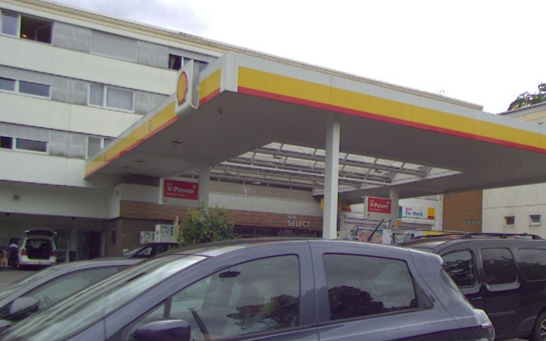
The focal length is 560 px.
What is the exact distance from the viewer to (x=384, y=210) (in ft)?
90.2

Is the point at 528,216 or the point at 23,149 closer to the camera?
the point at 23,149

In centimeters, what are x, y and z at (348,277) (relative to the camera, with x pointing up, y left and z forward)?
(-66, -49, 356)

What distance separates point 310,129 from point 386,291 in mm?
14645

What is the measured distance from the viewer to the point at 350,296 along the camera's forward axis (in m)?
3.57

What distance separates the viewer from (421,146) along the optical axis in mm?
19961

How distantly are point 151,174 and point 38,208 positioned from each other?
19.9 ft

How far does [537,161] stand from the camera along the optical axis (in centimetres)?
2186

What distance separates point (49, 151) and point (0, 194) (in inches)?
127

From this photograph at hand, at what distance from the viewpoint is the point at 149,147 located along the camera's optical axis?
21.9 m

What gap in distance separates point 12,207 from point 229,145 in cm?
1459

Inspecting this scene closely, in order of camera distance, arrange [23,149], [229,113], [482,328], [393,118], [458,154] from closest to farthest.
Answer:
[482,328], [393,118], [229,113], [458,154], [23,149]

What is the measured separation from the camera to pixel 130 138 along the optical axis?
20.6 m

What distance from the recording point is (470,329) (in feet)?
11.2

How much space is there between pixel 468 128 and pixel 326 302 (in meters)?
13.8

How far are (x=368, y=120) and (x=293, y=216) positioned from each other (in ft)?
55.5

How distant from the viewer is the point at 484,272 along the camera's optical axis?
3.76 meters

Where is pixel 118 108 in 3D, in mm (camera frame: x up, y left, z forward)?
(3129, 8229, 31032)

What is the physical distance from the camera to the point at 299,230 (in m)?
33.3

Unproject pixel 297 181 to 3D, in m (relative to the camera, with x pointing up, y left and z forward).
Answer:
(-0.58, -1.39, 31.01)

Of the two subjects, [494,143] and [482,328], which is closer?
[482,328]

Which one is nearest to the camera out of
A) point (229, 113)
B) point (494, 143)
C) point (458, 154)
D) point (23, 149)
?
point (229, 113)

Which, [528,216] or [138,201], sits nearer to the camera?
[138,201]
